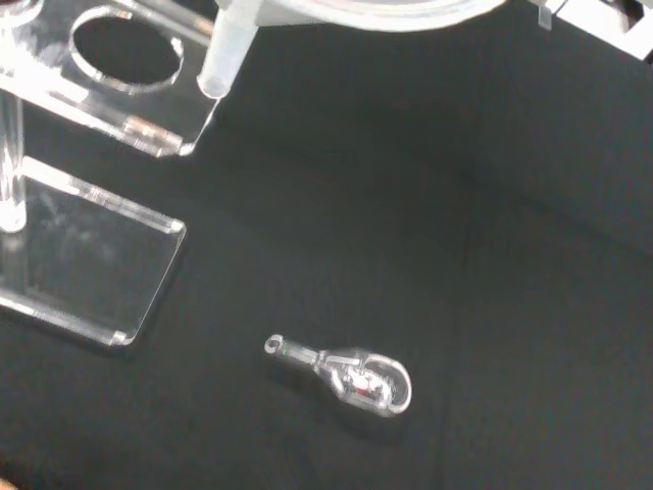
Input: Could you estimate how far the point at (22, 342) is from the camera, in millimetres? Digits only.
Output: 370
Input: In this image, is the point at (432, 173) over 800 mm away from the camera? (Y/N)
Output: N.
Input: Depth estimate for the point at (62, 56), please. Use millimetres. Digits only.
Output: 251
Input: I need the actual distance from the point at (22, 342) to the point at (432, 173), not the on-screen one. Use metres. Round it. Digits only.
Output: 0.36
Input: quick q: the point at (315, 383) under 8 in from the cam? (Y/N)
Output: N.
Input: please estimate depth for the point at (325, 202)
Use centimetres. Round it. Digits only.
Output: 51
